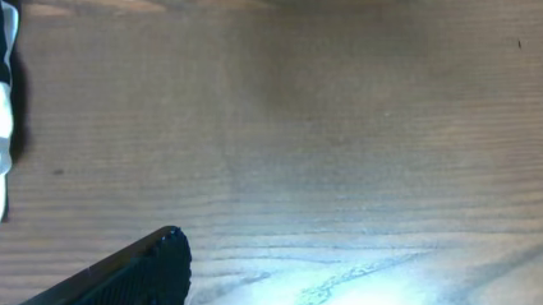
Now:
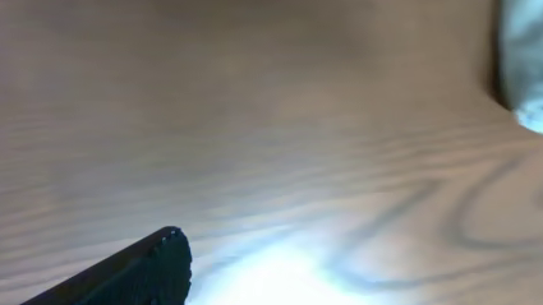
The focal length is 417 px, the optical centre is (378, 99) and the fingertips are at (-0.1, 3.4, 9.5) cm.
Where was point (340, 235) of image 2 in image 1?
[466, 271]
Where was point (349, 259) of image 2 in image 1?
[473, 297]
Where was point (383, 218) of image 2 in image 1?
[513, 261]
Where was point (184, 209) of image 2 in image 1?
[326, 218]
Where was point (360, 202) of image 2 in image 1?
[494, 239]
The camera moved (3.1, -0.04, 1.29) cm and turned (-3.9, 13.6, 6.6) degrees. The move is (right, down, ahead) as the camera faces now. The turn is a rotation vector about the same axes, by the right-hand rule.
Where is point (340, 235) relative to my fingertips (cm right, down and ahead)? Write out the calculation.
In image 1: (466, 271)
Lens distortion: small
With the camera's turn undone = (466, 271) rotated by (3.9, -13.6, -6.6) degrees = (382, 230)
Shift in x = 382 − 340 = 42 px
Pixels from centre = 382 − 378 = 4 px
Depth = (focal length × move right − pixels from centre × move ahead) ÷ shift = (417 × 3.1 − 4 × 1.29) ÷ 42 = (1292.7 − 5.16) ÷ 42 = 1287.54 ÷ 42 = 30.7 cm
Right of the camera = (x − centre x) × depth ÷ focal length = (340 − 378) × 30.7 ÷ 417 = -2.8 cm
Down from the camera = (y − centre y) × depth ÷ focal length = (235 − 99) × 30.7 ÷ 417 = 10.0 cm
From the fingertips = (right, down, depth) − fingertips = (-2.8, 10.0, 30.7) − (-0.1, 3.4, 9.5) = (-2.7, 6.6, 21.2) cm
Between the fingers? no
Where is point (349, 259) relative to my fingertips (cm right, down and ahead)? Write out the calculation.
In image 1: (473, 297)
Lens distortion: small
With the camera's turn undone = (473, 297) rotated by (3.9, -13.6, -6.6) degrees = (391, 252)
Shift in x = 391 − 349 = 42 px
Pixels from centre = 391 − 378 = 13 px
Depth = (focal length × move right − pixels from centre × move ahead) ÷ shift = (417 × 3.1 − 13 × 1.29) ÷ 42 = (1292.7 − 16.77) ÷ 42 = 1275.93 ÷ 42 = 30.4 cm
Right of the camera = (x − centre x) × depth ÷ focal length = (349 − 378) × 30.4 ÷ 417 = -2.1 cm
Down from the camera = (y − centre y) × depth ÷ focal length = (259 − 99) × 30.4 ÷ 417 = 11.7 cm
From the fingertips = (right, down, depth) − fingertips = (-2.1, 11.7, 30.4) − (-0.1, 3.4, 9.5) = (-2.0, 8.3, 20.9) cm
Between the fingers? no
